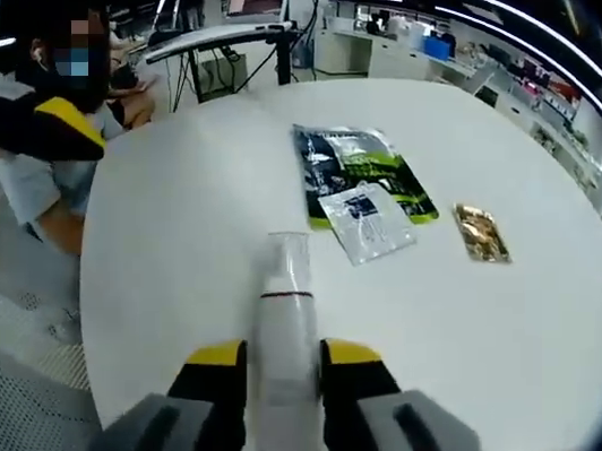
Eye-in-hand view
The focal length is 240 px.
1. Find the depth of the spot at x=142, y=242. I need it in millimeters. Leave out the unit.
162
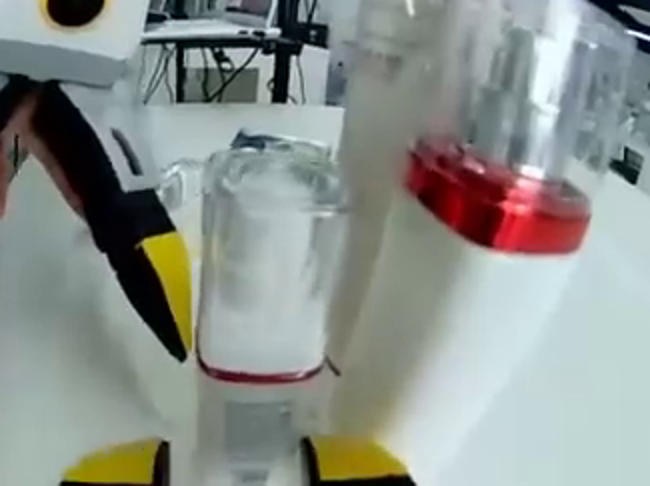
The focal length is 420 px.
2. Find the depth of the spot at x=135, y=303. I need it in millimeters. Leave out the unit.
152
